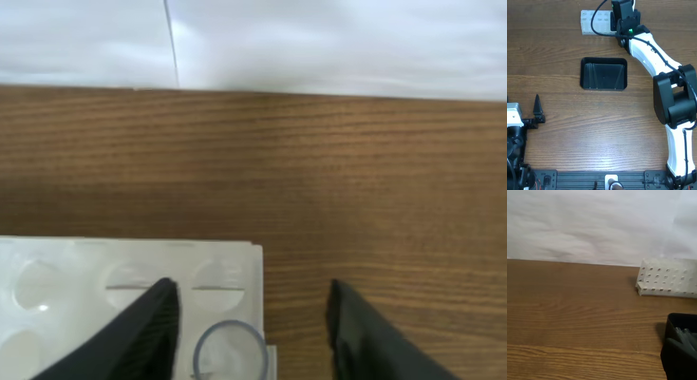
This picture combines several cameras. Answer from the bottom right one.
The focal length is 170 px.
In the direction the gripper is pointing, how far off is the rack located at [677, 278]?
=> 13.3 inches
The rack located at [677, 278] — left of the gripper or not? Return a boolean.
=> false
